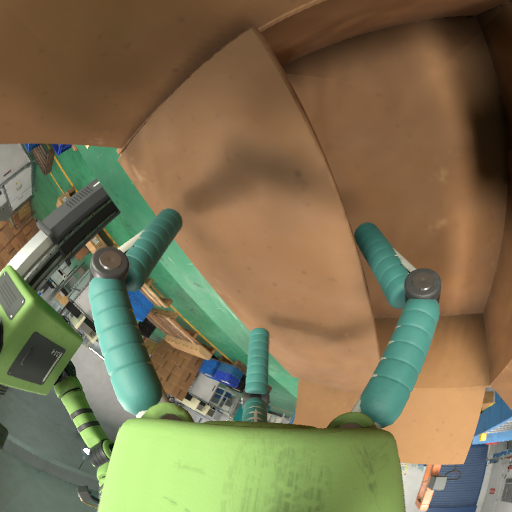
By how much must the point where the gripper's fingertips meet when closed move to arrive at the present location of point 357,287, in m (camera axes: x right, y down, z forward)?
(0.040, 0.006, -0.034)

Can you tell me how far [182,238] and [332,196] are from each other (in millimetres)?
105

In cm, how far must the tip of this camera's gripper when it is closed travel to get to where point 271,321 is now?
5.6

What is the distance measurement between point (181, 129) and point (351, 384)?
240mm

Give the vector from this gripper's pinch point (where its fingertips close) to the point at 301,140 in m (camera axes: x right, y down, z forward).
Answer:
(0.008, -0.043, -0.066)

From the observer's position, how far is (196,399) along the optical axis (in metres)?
3.879

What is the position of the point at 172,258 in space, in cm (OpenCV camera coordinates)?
(-15.0, 0.4, 39.9)

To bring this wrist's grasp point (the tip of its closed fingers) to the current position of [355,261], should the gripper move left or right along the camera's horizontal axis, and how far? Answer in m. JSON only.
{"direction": "right", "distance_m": 0.034}

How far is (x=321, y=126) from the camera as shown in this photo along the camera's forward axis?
14.9cm

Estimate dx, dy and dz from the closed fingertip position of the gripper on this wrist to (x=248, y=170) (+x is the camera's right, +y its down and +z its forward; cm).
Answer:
(-0.8, -3.9, -4.7)

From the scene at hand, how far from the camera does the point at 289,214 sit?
0.088m

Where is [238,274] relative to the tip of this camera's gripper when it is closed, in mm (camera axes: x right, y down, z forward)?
(-16, 4, 12)

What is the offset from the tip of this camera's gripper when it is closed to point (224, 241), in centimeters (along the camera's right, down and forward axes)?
(-2.2, -1.6, -0.6)

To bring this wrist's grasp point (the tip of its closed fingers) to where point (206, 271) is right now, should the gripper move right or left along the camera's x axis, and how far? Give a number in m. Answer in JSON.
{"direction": "left", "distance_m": 0.041}

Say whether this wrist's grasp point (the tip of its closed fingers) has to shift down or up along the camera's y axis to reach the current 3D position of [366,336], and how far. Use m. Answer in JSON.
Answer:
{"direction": "down", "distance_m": 0.039}

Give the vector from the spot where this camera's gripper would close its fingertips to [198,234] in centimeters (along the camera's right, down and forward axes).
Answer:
(-3.9, -2.0, 0.3)

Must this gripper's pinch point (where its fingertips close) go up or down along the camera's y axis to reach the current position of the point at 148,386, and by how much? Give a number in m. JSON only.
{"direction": "down", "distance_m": 0.026}

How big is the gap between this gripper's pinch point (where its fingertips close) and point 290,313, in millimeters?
36

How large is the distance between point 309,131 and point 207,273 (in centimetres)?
12.6

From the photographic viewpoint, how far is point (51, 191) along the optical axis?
260.4cm
